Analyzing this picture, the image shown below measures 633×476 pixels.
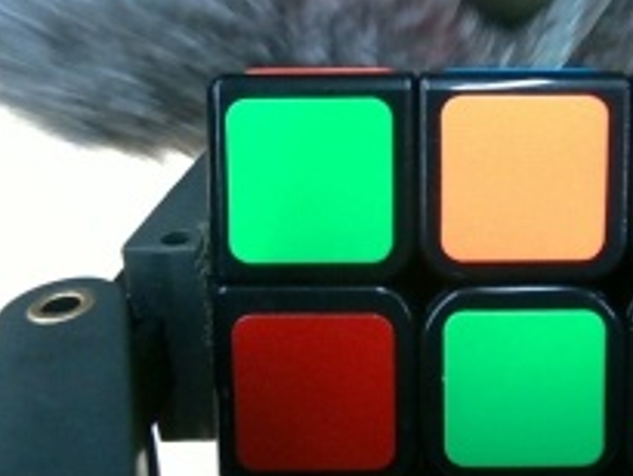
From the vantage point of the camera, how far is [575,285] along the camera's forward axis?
2.63 inches

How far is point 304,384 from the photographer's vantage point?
0.241ft

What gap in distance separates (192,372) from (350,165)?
1.22 inches

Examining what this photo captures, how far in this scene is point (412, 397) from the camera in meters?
0.072

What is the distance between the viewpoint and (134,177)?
0.803 feet

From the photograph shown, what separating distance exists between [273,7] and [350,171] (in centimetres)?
3.5

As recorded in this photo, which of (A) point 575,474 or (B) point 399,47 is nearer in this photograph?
(A) point 575,474

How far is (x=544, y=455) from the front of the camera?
0.229 ft

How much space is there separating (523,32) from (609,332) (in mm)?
51

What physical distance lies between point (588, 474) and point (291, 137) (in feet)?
0.155

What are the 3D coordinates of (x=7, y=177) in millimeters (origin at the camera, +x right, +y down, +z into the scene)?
(-110, -23, 266)

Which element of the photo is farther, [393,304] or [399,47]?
[399,47]

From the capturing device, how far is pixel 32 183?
26.0 centimetres

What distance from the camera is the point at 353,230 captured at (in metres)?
0.070

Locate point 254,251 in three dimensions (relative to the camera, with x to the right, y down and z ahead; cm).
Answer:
(-0.6, 0.1, 7.3)

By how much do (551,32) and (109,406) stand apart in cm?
8.0

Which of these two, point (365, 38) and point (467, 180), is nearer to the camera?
point (467, 180)

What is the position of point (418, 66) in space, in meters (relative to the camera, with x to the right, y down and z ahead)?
(0.015, -0.025, 0.094)

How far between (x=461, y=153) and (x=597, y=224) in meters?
0.016

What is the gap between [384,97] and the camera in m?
0.067

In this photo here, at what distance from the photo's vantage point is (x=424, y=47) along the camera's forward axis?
0.093m
